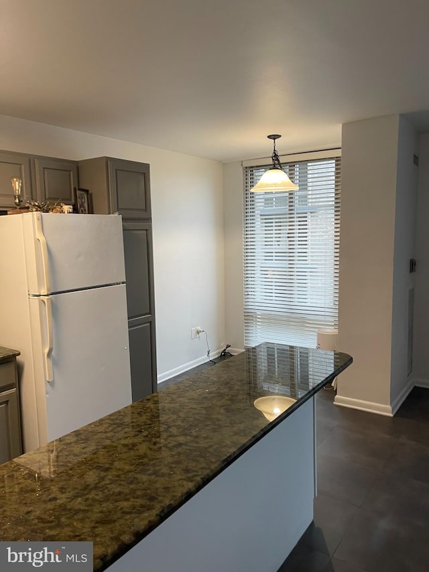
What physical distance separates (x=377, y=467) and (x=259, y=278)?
2787 mm

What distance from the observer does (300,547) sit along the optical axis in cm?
212

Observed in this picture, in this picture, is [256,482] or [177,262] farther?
[177,262]

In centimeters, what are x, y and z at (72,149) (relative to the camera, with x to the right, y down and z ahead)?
(-116, -112, 354)

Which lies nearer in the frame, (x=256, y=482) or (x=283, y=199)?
(x=256, y=482)

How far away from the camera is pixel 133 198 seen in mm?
3426

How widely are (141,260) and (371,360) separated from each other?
2.11m

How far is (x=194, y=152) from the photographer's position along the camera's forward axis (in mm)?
4672

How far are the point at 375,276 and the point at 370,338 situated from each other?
527 mm

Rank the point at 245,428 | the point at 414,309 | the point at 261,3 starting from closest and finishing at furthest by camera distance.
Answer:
the point at 245,428 → the point at 261,3 → the point at 414,309

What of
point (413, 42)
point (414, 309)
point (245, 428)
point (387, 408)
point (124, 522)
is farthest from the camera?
point (414, 309)

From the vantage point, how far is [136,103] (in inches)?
113

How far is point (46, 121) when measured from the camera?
324 centimetres

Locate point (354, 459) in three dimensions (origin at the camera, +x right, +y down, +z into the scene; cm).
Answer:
(97, 120, 299)

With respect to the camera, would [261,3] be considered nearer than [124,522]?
No

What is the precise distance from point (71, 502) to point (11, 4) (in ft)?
5.64

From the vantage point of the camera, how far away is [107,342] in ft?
9.87

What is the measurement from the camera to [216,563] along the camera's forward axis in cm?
144

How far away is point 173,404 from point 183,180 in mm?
3592

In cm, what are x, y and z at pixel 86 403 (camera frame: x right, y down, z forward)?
(-84, 78, 285)

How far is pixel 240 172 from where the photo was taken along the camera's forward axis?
526 cm

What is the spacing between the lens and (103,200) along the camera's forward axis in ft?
10.7

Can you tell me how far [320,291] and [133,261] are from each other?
228cm
